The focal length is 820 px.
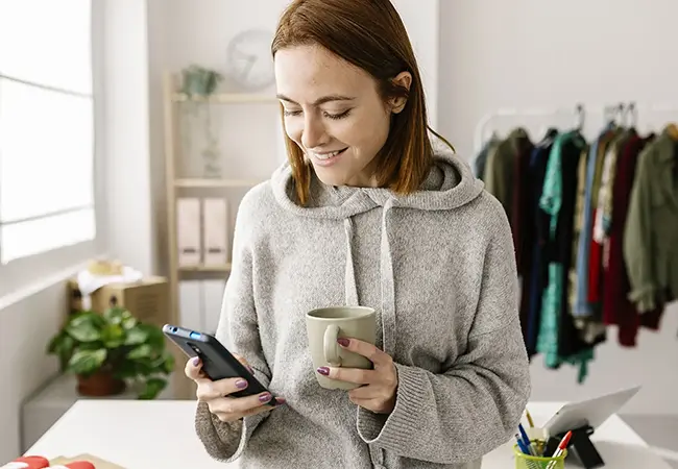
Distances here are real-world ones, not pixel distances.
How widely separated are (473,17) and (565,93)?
59cm

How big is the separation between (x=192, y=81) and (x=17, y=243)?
1.38 m

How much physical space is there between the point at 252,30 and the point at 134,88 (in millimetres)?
683

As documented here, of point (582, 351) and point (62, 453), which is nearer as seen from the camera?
point (62, 453)

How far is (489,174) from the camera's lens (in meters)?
3.38

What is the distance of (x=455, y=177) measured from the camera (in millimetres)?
1128

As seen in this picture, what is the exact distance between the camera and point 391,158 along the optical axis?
1.11 metres

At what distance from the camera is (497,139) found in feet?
11.5

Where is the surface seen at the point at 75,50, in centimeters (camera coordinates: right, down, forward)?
(-106, -74, 331)

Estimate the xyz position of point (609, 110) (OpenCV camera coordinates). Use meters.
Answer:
(1.15, -0.53, 3.50)

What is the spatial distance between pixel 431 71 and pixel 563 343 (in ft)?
4.53

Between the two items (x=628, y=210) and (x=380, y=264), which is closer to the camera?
(x=380, y=264)

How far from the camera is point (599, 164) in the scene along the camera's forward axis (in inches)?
129

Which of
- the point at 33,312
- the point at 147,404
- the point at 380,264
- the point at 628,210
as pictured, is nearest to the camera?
the point at 380,264

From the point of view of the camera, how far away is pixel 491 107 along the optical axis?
409cm

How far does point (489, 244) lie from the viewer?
107cm

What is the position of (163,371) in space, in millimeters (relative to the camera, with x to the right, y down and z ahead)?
(-581, 453, 2709)

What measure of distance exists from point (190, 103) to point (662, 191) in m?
2.13

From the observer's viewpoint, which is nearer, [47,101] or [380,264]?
[380,264]

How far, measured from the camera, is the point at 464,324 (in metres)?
1.08

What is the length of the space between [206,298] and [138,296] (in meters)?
0.89

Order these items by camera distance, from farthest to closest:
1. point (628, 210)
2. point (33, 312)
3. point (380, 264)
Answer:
1. point (628, 210)
2. point (33, 312)
3. point (380, 264)

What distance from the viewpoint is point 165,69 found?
13.0 ft
